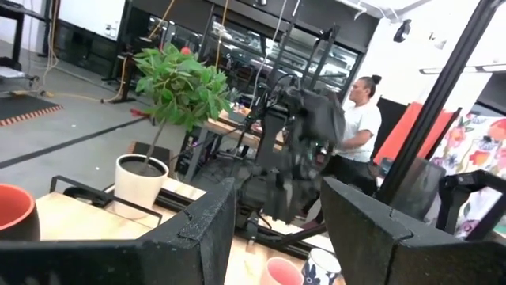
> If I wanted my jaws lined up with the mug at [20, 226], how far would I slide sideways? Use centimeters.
To be in line with the mug at [20, 226], the fingertips should slide 23.6 cm to the left.
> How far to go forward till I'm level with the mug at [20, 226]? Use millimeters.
In the gripper's forward direction, the gap from the tips to the mug at [20, 226] measures 104 mm.
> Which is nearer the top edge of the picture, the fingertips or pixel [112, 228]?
The fingertips are closer to the top edge than pixel [112, 228].
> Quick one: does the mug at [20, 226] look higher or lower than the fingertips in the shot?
In the shot, the mug at [20, 226] appears lower than the fingertips.
